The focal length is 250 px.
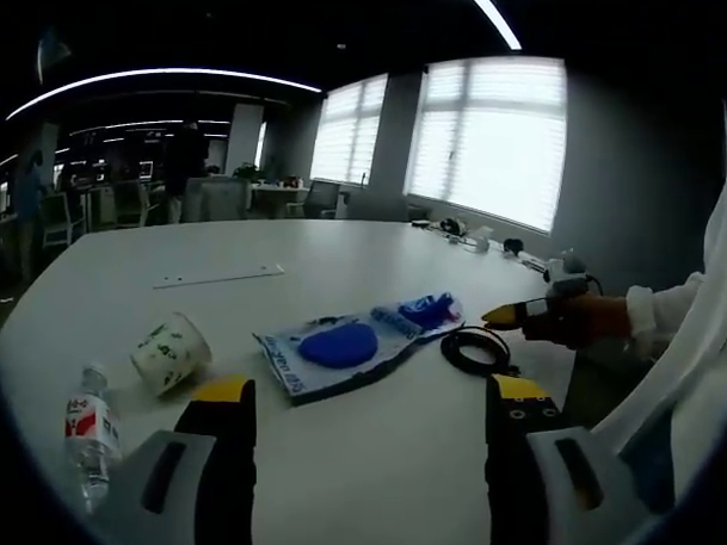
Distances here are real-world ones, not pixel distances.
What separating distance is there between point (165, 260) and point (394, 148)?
298.8cm

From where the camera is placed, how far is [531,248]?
6.147ft

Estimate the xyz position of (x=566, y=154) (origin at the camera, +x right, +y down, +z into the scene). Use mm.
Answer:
(1710, -1001, 1430)

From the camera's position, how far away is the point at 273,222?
3.301 ft

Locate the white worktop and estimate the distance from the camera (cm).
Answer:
[375, 464], 17.3 cm

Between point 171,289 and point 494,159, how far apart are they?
257.9cm

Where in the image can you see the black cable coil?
(475, 350)

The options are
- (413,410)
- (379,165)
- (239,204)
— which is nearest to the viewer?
(413,410)

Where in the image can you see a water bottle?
(92, 431)

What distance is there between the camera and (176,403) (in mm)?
177

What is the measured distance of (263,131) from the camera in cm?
537.7

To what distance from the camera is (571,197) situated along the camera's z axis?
58.45 inches

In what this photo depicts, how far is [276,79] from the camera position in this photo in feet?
10.207

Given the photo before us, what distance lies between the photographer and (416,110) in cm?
254.4

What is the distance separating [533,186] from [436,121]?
53.58 inches

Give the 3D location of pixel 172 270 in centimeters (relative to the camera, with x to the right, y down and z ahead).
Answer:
(-42.5, -0.4, 44.2)

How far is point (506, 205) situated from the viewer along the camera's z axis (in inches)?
79.78

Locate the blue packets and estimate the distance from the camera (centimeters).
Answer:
[347, 345], 31.4 centimeters

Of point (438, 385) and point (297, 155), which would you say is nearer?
point (438, 385)

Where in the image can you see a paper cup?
(171, 352)

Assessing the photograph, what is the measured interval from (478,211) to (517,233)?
0.456m
